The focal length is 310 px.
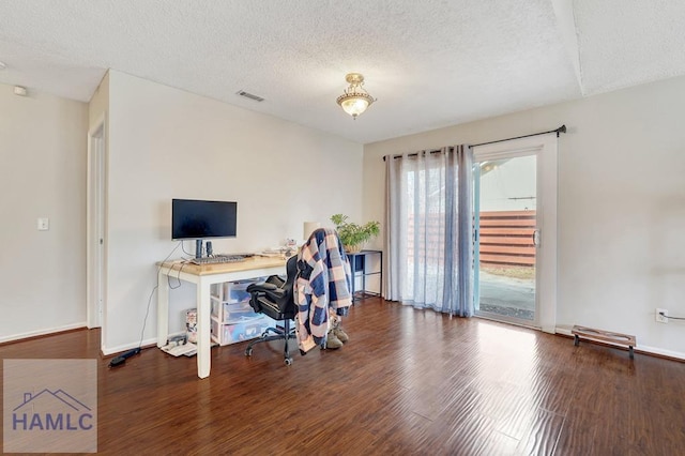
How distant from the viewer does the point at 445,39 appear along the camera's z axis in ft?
7.38

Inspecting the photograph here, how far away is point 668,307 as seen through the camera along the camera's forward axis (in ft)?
9.19

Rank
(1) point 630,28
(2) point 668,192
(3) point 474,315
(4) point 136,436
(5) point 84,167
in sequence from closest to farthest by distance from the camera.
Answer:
(4) point 136,436, (1) point 630,28, (2) point 668,192, (5) point 84,167, (3) point 474,315

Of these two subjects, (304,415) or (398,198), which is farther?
(398,198)

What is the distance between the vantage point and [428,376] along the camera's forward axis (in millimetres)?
2424

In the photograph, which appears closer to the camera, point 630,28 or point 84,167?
point 630,28

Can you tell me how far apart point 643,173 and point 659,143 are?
0.92 feet

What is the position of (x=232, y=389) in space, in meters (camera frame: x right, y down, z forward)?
(-0.77, 1.14, 2.20)

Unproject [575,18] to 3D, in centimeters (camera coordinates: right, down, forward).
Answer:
(164, -148, 221)

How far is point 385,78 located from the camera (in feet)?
9.47

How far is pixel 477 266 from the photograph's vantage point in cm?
411

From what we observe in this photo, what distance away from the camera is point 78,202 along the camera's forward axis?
3379 millimetres

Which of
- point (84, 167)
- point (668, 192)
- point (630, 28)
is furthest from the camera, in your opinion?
point (84, 167)

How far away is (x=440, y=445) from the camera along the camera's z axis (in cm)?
167

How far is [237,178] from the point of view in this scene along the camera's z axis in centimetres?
356

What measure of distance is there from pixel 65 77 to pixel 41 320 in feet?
7.87

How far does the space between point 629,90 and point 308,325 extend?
371 centimetres

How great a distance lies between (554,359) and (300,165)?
352 cm

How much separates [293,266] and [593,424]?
2.23 metres

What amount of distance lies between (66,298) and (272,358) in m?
2.42

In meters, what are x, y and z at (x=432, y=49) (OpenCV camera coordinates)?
(0.69, -1.37, 2.39)

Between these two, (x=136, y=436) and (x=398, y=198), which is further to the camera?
(x=398, y=198)

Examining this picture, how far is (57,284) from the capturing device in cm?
326
